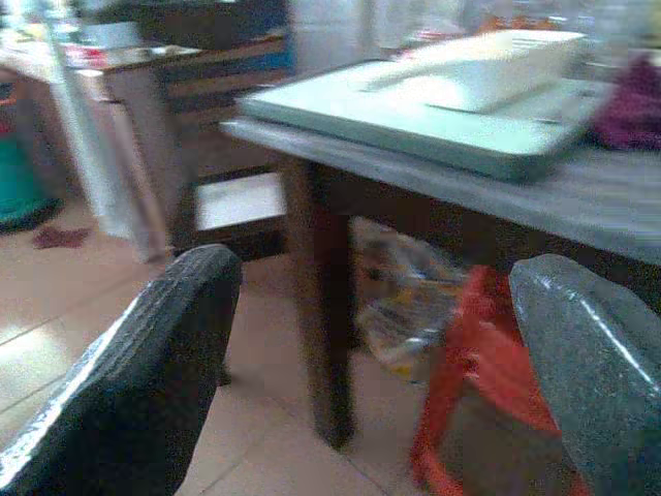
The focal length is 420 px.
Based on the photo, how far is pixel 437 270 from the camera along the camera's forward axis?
842 millimetres

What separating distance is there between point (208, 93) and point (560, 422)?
1.09 meters

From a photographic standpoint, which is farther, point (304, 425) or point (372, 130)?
point (304, 425)

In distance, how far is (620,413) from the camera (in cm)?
6.4

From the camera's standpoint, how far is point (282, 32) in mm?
1027

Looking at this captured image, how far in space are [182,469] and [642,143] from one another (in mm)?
413

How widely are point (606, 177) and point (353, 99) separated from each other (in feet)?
0.89

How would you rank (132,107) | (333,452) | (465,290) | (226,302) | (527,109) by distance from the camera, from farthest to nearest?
(132,107)
(333,452)
(465,290)
(527,109)
(226,302)

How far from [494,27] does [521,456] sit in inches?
31.87

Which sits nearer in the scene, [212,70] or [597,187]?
[597,187]

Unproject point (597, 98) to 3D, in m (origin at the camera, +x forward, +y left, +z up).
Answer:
(0.394, -0.250, 0.136)

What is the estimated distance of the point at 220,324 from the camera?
8.5 cm

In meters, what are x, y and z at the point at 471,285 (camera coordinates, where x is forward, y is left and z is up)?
(0.604, -0.201, -0.061)

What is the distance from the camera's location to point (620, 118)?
0.36 m

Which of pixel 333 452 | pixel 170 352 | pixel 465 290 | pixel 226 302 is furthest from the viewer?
pixel 333 452

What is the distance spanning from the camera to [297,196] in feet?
1.76

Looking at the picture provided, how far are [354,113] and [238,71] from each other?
704 millimetres

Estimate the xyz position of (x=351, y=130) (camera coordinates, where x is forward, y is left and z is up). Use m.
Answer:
(0.419, -0.020, 0.112)

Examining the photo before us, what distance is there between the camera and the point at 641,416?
0.198 feet

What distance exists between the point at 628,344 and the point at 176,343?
70 millimetres

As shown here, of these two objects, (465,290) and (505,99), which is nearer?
(505,99)

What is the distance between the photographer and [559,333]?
0.08m

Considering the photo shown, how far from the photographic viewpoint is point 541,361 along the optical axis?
8.6cm
